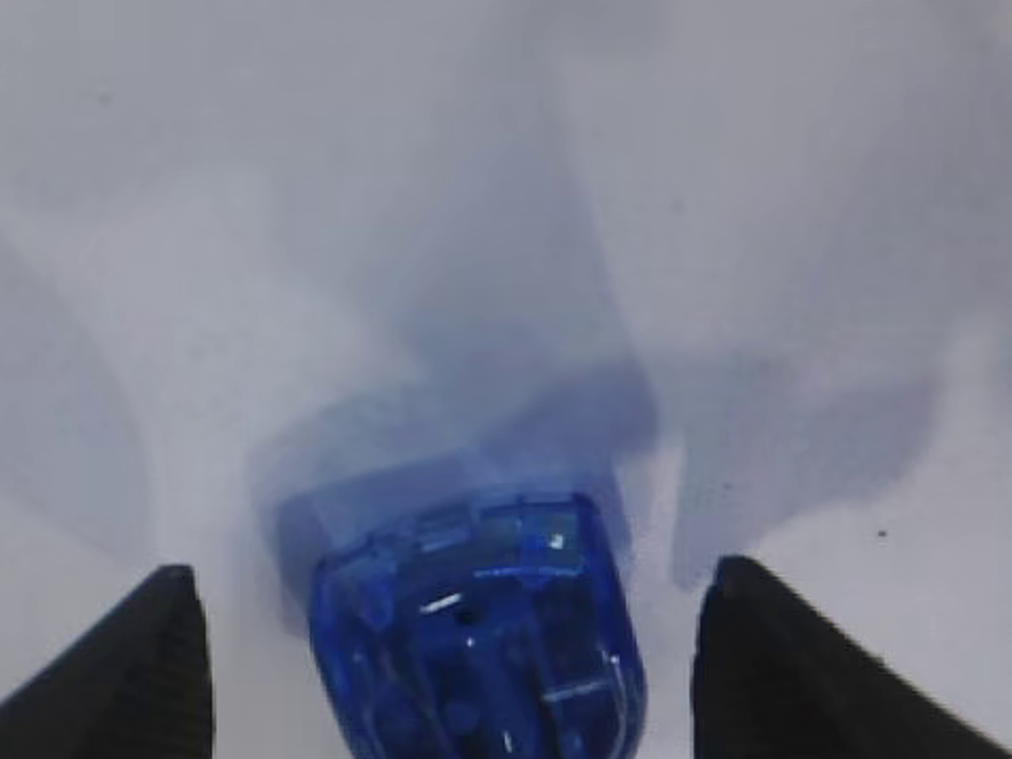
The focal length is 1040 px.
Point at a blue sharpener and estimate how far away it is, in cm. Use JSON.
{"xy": [476, 656], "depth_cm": 12.2}
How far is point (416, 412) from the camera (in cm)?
12.6
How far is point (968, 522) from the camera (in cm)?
13.2
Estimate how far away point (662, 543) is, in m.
0.133
